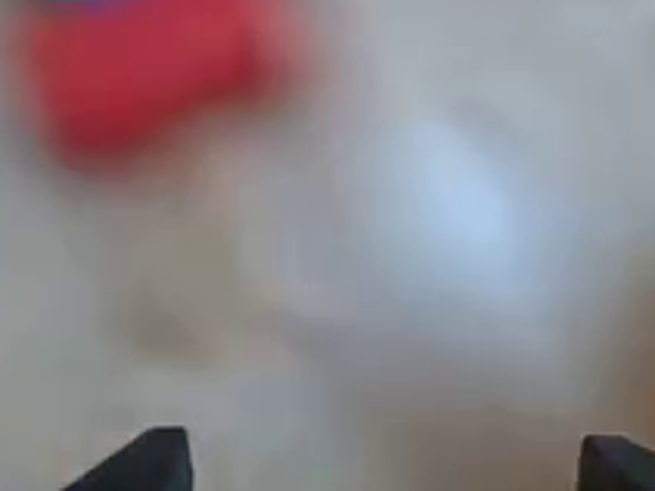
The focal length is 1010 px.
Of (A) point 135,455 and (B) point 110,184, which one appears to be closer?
(A) point 135,455

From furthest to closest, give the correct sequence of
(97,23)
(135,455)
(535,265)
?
(535,265)
(97,23)
(135,455)

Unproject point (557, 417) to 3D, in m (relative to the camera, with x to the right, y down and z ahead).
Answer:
(0.055, 0.042, 0.241)

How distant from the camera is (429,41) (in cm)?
25.7

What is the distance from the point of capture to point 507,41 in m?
0.258

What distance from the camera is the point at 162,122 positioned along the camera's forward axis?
9.63 inches

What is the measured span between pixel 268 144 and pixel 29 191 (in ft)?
0.198

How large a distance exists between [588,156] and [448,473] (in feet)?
0.281

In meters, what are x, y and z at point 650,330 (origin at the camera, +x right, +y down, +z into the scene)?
(0.078, 0.021, 0.245)

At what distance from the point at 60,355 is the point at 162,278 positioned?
31 millimetres

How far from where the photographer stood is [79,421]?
23.8 centimetres

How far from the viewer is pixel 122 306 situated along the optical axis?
0.799 ft

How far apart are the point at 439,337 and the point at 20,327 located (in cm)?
10.2

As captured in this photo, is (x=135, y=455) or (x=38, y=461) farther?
(x=38, y=461)

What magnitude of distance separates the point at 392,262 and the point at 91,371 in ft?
0.255

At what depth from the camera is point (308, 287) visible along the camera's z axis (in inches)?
9.67

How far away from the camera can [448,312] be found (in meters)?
0.245

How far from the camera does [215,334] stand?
0.797 feet

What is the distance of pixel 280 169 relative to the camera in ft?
0.822

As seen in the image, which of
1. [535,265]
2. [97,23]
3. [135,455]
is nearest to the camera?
[135,455]

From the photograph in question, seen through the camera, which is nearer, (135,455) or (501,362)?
(135,455)

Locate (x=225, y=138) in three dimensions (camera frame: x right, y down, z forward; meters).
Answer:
(-0.026, -0.026, 0.252)

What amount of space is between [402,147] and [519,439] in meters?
0.077
